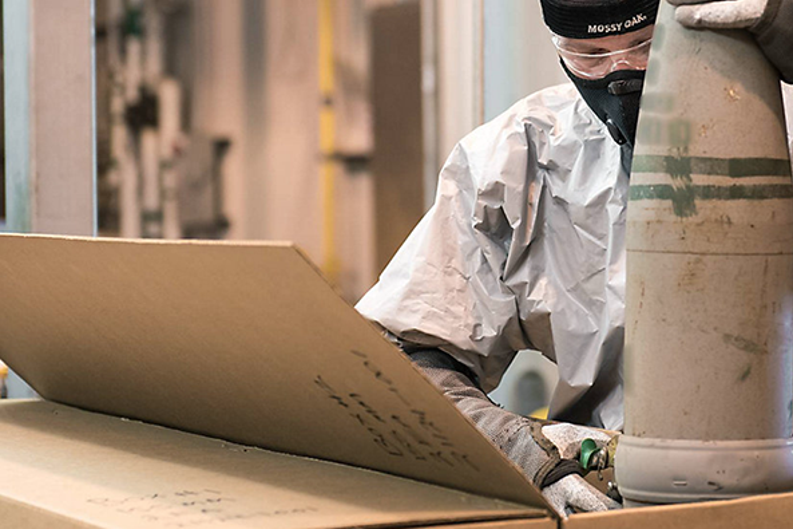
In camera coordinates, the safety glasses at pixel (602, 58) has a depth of 196.7 centimetres.
